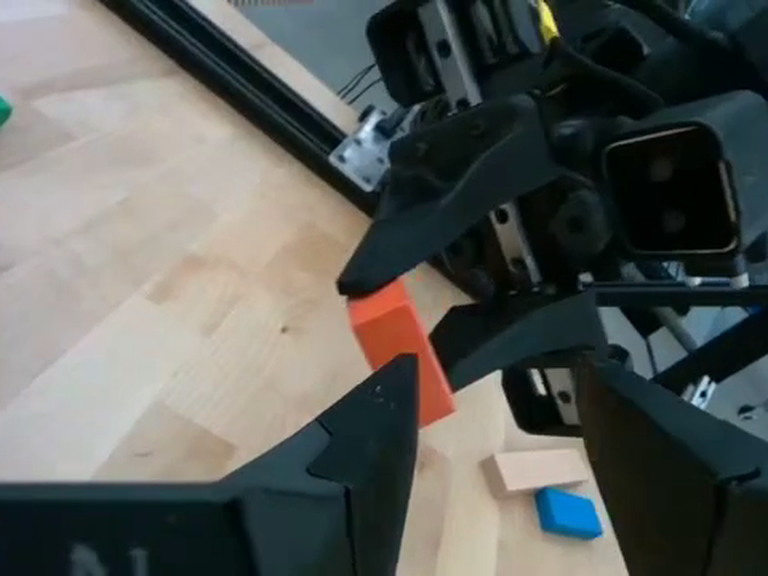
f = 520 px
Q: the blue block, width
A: 0.033 m
